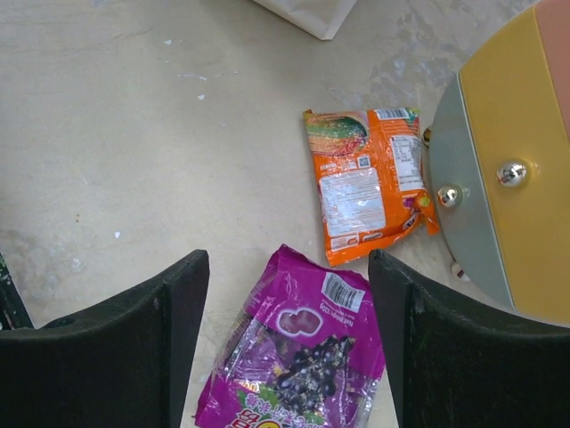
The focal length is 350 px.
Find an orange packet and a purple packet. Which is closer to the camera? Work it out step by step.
Orange packet: pixel (367, 152), depth: about 35.6 cm
Purple packet: pixel (299, 365), depth: about 28.7 cm
Compare the depths: 28.7 < 35.6
Closer: purple packet
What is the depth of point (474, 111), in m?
0.30
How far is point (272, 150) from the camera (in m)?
0.37
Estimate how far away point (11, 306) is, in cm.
31.1
